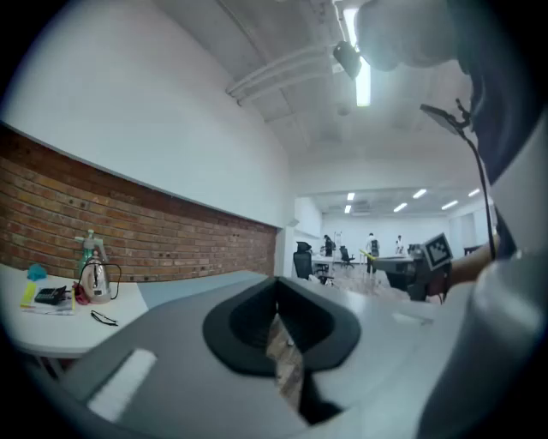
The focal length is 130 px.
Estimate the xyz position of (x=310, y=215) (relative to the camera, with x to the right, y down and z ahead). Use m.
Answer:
(1.327, 0.022, 4.668)

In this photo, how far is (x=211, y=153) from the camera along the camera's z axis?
1028 millimetres

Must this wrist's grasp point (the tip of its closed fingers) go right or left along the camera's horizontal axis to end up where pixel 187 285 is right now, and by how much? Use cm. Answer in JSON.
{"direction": "left", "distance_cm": 65.6}

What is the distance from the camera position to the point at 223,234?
4.331 ft

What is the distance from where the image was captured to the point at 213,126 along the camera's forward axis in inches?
40.25

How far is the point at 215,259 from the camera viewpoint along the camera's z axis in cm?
120.8

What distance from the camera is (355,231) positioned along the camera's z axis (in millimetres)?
5274

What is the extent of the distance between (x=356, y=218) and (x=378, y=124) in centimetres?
454.6

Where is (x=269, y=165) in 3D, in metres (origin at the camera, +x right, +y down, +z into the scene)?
(-0.079, -0.796, 1.987)

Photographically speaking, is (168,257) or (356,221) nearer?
(168,257)

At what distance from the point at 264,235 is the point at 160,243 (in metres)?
1.48

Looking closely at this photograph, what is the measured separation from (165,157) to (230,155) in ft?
2.19

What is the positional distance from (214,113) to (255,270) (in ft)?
6.57

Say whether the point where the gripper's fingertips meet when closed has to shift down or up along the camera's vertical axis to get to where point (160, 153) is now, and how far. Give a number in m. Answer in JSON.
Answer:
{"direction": "up", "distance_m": 0.459}

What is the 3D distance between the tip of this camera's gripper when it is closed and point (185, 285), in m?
1.06

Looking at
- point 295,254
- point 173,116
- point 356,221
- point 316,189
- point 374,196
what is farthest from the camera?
point 356,221

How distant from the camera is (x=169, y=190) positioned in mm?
728

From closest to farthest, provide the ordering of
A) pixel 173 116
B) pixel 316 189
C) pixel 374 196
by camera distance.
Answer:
pixel 173 116, pixel 316 189, pixel 374 196

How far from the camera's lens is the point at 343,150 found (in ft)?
7.44

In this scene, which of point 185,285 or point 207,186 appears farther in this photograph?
point 207,186

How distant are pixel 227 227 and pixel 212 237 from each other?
8.56 inches

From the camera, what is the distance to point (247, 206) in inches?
58.48

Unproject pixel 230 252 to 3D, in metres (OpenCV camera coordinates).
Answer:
(-0.496, 0.428, 1.408)

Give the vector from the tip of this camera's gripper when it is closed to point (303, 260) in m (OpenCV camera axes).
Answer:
(0.447, 0.651, 1.822)

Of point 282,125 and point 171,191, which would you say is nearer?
point 171,191

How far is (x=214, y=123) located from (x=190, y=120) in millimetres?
267

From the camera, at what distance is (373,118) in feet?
5.08
